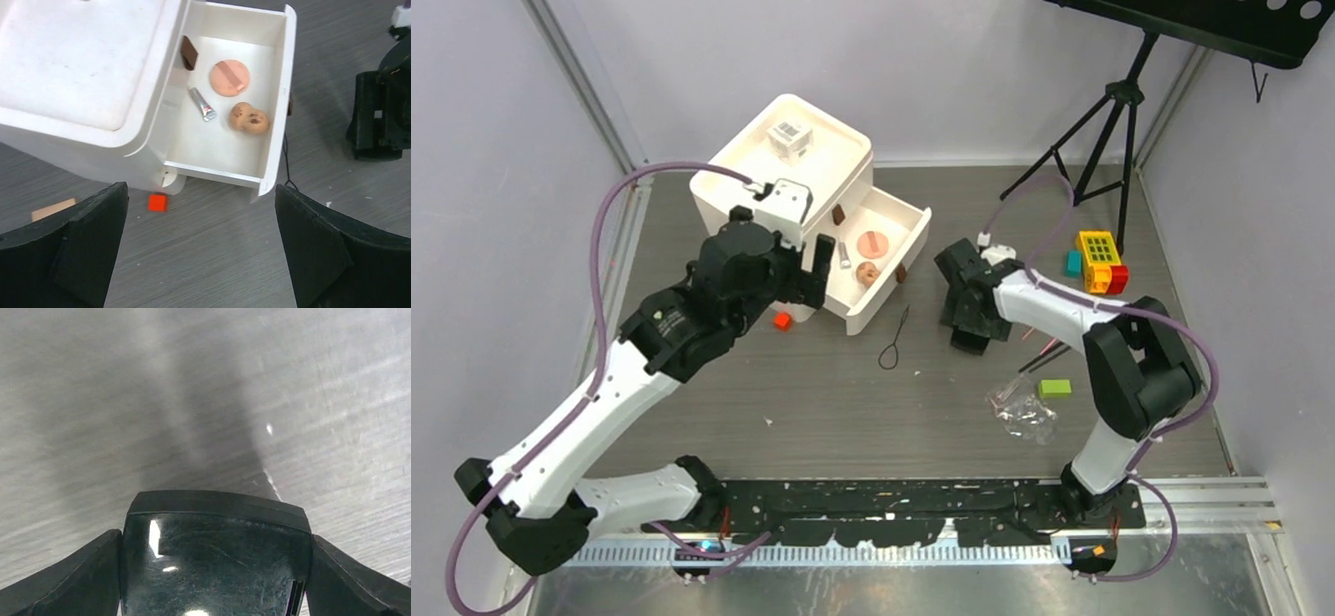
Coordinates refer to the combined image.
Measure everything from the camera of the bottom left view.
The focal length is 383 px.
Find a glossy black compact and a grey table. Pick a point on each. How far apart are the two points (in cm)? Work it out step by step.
Glossy black compact: pixel (213, 585), depth ≈ 13.1 cm
Grey table: pixel (72, 386), depth ≈ 14.9 cm
Difference across the image ≈ 9.2 cm
Depth difference = 14.9 - 13.1 = 1.8 cm
Straight-line distance = √(difference across the image² + depth difference²) = √(9.2² + 1.8²) = 9.4 cm
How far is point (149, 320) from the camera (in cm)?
14.1
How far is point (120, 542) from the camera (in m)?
0.14
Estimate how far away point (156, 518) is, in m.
0.12
